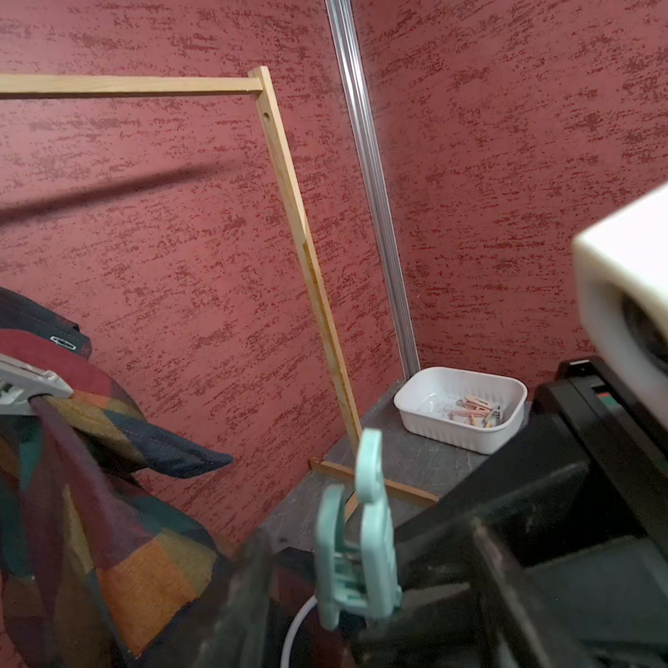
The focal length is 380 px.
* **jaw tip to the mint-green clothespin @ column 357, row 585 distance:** 0.5 in
